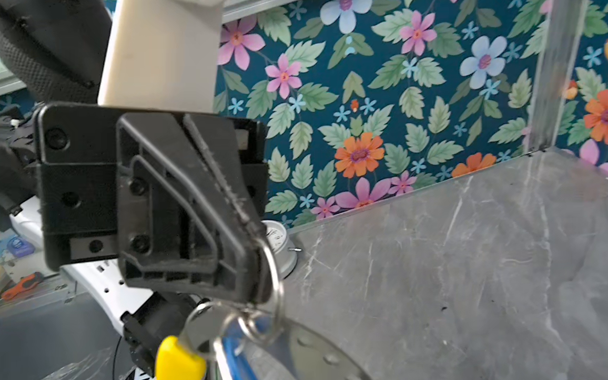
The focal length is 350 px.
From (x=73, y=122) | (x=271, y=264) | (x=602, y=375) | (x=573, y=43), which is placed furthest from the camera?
(x=573, y=43)

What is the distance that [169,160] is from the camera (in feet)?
0.354

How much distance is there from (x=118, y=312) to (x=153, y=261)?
1.022 ft

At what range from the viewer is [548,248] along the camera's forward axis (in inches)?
22.74

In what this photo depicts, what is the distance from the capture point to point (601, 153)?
28.91 inches

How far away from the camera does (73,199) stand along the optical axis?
0.128m

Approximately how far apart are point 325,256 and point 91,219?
1.734ft

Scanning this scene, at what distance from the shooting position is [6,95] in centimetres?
52.2

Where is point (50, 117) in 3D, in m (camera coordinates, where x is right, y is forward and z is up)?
(-0.087, 0.112, 0.023)

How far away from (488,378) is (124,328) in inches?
16.55

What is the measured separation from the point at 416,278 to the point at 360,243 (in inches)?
4.65

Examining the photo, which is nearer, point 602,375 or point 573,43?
point 602,375

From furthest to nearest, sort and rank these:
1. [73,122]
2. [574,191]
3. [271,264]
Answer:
[574,191] → [73,122] → [271,264]

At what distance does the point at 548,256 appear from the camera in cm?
56.5

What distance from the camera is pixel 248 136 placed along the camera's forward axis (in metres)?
0.179

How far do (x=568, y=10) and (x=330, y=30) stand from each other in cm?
42.1

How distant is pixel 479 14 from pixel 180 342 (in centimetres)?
76.8

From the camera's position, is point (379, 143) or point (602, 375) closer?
point (602, 375)

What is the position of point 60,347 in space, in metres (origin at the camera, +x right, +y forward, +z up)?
(-0.417, 0.537, -0.253)

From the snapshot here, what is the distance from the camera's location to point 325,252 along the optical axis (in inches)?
25.43

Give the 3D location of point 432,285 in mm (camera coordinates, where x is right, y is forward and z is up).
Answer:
(186, 550, -135)

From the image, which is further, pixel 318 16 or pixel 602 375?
pixel 318 16

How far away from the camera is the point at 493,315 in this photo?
19.56 inches
